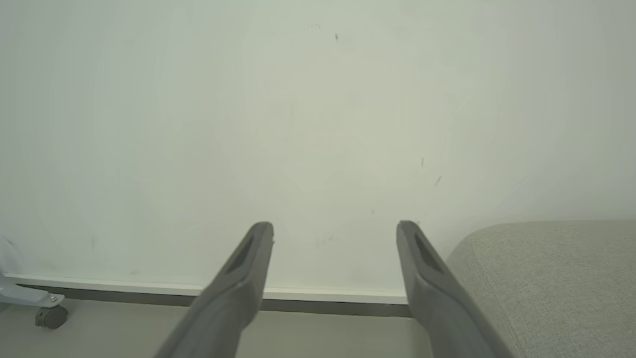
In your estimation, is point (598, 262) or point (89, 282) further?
point (89, 282)

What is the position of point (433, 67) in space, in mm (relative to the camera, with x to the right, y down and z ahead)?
(181, -172, 493)

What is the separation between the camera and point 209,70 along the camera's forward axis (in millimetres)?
566

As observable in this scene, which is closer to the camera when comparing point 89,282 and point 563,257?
point 563,257

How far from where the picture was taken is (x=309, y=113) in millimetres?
557

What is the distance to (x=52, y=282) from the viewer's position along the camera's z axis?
0.816m

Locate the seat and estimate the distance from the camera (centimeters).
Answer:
(607, 301), 25.1 centimeters

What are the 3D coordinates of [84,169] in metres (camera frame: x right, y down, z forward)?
(-0.490, -0.019, 0.690)

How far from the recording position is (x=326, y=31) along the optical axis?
0.510 metres

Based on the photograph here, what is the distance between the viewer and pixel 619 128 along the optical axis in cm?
45.8

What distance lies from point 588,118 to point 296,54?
477mm

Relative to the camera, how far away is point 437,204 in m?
0.565

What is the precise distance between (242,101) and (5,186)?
0.638 meters

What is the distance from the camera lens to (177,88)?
58.9 cm

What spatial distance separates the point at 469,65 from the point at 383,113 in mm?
147

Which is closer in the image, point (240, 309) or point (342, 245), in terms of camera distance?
point (240, 309)

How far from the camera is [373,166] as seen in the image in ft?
1.856

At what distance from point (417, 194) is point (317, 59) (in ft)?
0.944
